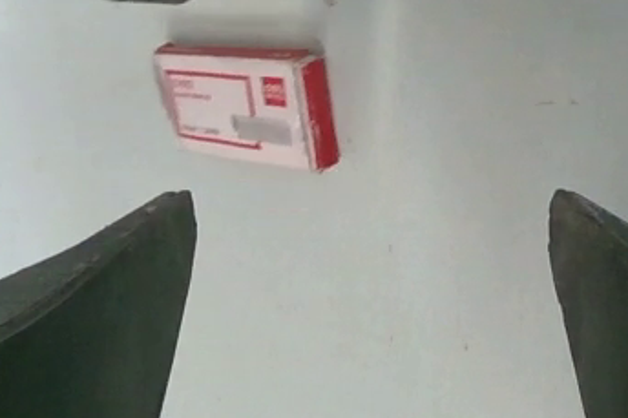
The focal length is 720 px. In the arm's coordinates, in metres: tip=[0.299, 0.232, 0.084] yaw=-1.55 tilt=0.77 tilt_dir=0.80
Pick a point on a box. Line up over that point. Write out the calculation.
Box: pixel (243, 103)
Going straight down, the gripper lands at: (500, 117)
Offset right in the picture ≈ -0.088 m
Offset up in the picture ≈ -0.009 m
Picture right, in the arm's axes = (cos(yaw), sin(yaw)) = (cos(-1.55), sin(-1.55)) = (0.021, -1.000)
Picture up, in the arm's axes = (-sin(yaw), cos(yaw)) = (1.000, 0.021)
Move = offset right × picture right + offset up × picture up = -0.088 × (0.021, -1.000) + (-0.009) × (1.000, 0.021) = (-0.011, 0.088) m
Goal = tip + move = (0.299, 0.232) + (-0.011, 0.088) = (0.288, 0.320) m
Distance to move = √((-0.011)² + 0.088²) = 0.089 m
Lined up before moving (within 0.02 m)? 0.089 ≥ 0.02, so no
